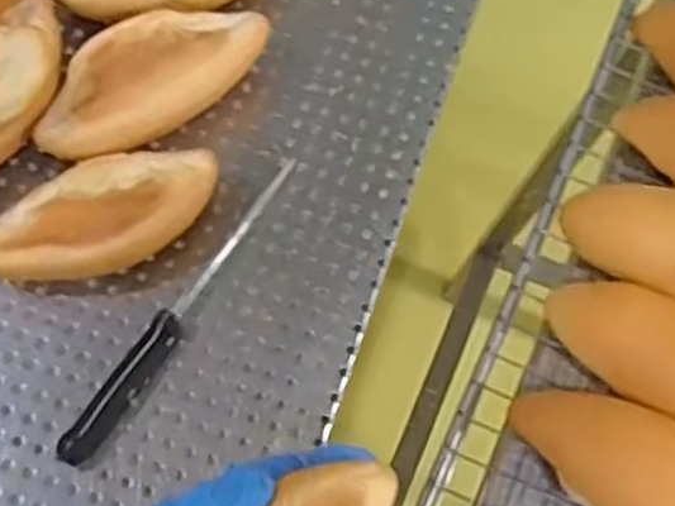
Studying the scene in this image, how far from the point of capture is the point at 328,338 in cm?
53.7

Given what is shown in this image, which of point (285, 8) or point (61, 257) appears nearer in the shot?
point (61, 257)

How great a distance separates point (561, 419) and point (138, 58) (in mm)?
318

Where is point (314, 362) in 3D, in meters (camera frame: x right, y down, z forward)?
(-0.014, 0.063, 0.532)

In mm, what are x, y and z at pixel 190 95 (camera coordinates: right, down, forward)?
(-88, -94, 545)

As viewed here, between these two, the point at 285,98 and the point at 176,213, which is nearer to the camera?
the point at 176,213

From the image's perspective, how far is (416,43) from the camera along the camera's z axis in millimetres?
601

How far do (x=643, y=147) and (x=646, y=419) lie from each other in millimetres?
170

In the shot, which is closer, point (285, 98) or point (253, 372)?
point (253, 372)

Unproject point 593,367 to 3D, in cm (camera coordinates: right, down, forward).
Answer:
(13.9, 6.3, 52.0)

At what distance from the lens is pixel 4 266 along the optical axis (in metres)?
0.503

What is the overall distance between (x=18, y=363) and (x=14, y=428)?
0.037 meters

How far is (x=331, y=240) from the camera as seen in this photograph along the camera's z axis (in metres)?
0.559

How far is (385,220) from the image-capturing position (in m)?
0.564

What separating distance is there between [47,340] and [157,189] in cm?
11.0

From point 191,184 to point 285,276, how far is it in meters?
0.079

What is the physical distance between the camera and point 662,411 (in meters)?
0.510

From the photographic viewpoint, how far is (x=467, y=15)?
24.00 inches

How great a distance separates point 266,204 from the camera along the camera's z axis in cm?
56.3

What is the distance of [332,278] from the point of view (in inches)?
21.70

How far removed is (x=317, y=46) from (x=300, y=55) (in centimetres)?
1.2
